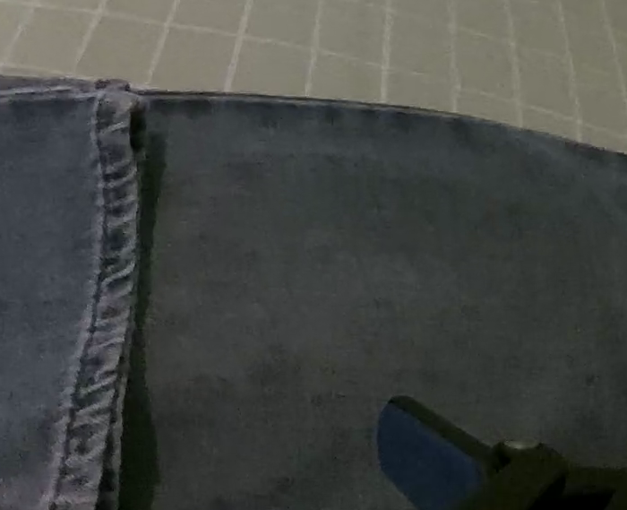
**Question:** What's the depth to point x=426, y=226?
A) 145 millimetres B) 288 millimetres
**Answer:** B

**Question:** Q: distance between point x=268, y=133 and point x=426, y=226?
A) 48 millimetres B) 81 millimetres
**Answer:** B

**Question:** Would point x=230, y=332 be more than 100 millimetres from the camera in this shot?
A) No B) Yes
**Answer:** B

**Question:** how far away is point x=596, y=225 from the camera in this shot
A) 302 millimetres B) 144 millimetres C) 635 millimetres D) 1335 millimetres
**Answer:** A

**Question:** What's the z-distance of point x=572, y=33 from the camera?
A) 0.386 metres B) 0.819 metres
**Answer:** A

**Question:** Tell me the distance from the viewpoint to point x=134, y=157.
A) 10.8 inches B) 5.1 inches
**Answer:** A

